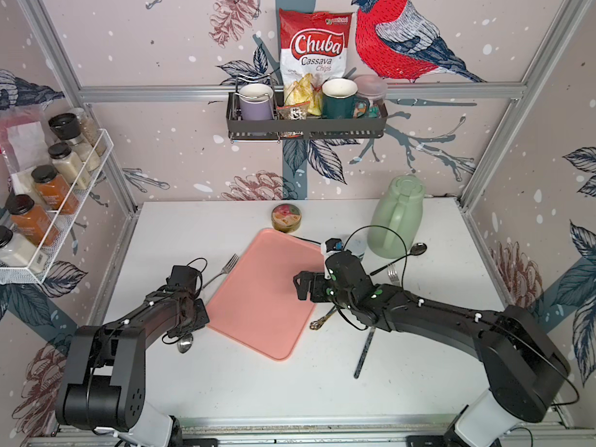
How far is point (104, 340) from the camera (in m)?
0.501
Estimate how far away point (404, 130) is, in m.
1.104
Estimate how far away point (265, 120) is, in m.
0.852
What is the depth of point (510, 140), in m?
1.044
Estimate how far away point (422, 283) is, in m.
1.046
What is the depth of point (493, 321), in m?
0.495
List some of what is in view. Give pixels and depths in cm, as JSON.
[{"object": "patterned handle steel fork", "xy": [360, 361], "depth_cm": 87.4}, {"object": "purple mug", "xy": [256, 101], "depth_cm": 82.1}, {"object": "white wire spice rack", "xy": [108, 140], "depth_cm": 93.5}, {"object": "dark green mug", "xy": [341, 98], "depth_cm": 80.9}, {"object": "pink lidded clear container", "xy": [375, 92], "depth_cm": 85.1}, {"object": "round gold tin", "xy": [286, 217], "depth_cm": 115.2}]
